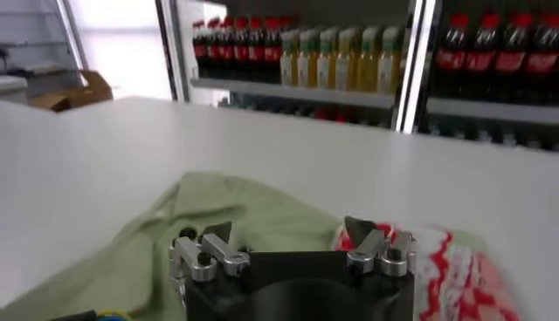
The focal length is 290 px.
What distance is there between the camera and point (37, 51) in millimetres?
2545

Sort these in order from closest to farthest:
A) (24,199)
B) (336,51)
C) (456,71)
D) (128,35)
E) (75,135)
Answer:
(24,199) < (75,135) < (456,71) < (336,51) < (128,35)

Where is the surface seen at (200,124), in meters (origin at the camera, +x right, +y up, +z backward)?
(-0.161, 0.077, -0.568)

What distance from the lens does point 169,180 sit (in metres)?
0.384

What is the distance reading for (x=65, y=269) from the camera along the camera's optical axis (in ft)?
0.823

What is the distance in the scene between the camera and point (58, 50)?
8.690 feet

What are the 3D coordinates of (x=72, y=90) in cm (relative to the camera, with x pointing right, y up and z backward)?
(-184.6, 64.7, -252.8)

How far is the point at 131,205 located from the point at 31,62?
3.125 metres

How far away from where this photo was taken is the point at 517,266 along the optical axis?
0.245m

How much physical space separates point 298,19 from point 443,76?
69.7 cm

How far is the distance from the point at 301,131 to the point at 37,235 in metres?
0.388

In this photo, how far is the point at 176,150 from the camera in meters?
0.469

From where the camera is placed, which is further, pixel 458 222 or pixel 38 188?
pixel 38 188

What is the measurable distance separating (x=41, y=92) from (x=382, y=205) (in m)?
3.218

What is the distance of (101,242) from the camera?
285 millimetres

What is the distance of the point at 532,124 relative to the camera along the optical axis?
977 mm

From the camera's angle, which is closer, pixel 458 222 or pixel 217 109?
pixel 458 222

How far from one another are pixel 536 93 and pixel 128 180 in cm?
105.0

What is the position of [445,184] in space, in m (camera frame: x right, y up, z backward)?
(0.203, -0.026, -0.359)

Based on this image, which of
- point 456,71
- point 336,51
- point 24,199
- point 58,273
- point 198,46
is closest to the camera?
point 58,273

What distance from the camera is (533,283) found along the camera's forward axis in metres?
0.230

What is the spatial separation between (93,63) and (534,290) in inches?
127.03
